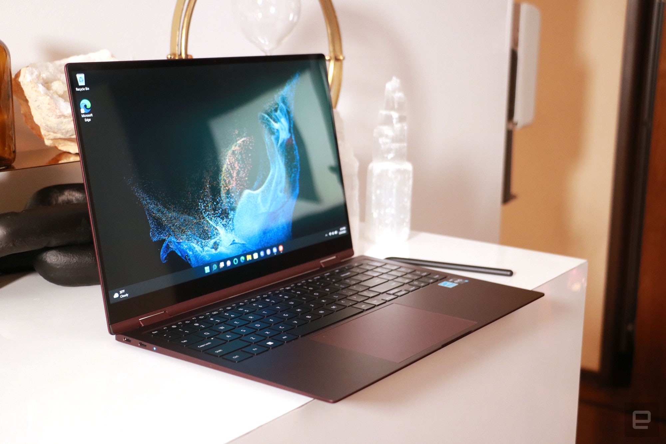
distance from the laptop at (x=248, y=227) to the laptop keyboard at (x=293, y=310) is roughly 10.8 cm
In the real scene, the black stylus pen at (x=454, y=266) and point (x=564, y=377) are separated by 16.1 cm, point to point.
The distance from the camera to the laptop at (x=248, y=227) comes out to 88.1 cm.
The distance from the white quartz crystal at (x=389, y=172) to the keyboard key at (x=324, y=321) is 33.9 cm.
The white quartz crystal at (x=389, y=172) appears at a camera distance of 108.9 cm.
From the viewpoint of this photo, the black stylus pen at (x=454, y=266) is 95.9 cm away.
